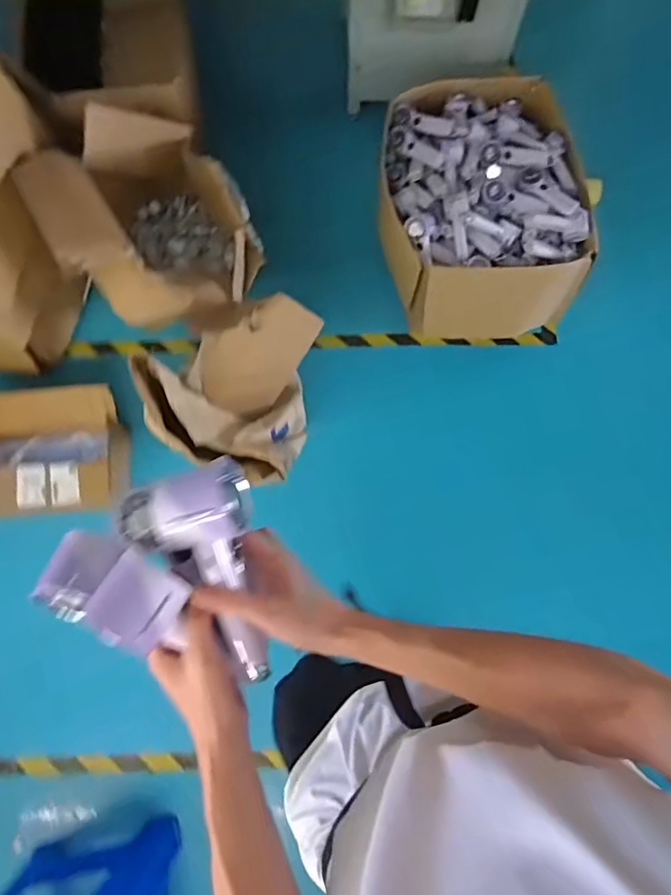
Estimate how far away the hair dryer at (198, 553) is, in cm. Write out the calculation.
Edges: (124, 499), (269, 674)
True span ≈ 20.0 cm
Span in the image = √((269 - 124)² + (674 - 499)²) = 227 px
Focal length ≈ 530 px
Depth = focal length · true span / span in the image = 530 · 20.0 / 227 = 46.7 cm
